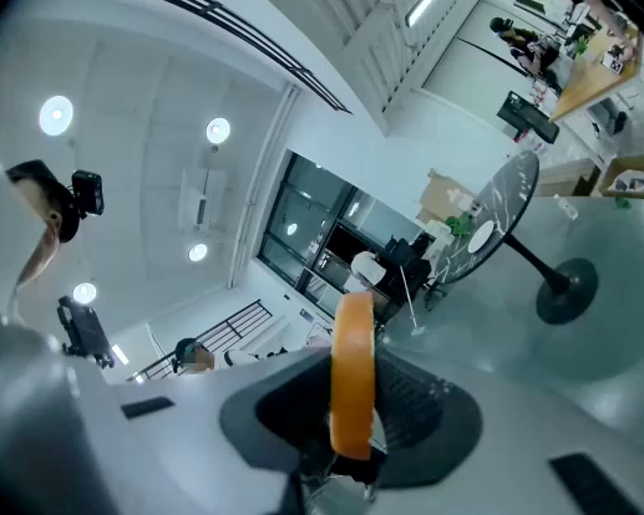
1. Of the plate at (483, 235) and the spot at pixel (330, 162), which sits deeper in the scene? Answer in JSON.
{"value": "spot at pixel (330, 162)"}
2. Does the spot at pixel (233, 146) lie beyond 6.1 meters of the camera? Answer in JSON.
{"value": false}
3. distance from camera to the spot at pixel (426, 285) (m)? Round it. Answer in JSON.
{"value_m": 2.3}
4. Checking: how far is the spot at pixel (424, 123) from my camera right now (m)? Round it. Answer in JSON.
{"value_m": 2.4}
